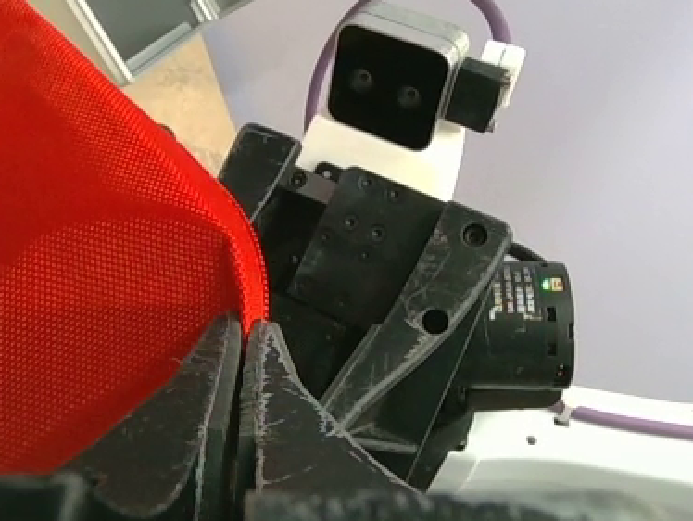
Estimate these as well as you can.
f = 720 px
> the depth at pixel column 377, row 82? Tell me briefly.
It's about 10.0 inches away.
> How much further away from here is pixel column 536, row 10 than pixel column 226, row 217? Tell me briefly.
Close to 21.9 inches.
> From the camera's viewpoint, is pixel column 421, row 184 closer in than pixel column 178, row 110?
yes
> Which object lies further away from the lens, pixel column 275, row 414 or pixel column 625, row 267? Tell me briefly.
Pixel column 625, row 267 is the farther one.
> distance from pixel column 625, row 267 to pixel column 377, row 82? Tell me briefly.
They're about 21.8 inches apart.
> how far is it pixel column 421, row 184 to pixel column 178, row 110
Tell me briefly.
Close to 20.6 inches.
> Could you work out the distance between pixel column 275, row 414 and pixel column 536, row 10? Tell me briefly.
About 27.6 inches.
